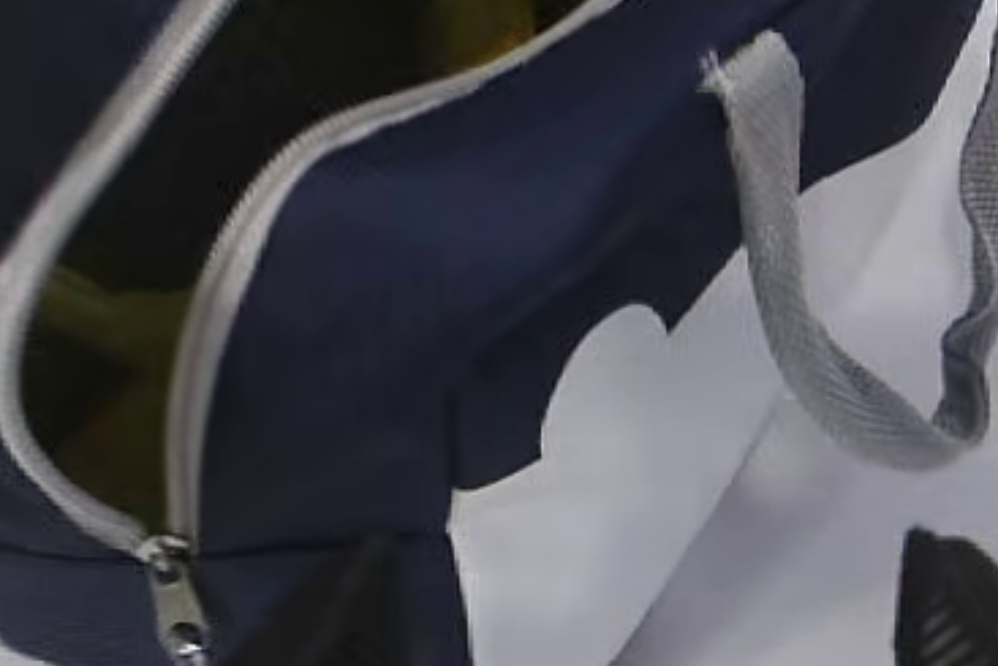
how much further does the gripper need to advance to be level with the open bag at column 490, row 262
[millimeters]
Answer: 104
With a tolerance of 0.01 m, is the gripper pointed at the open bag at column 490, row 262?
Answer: No
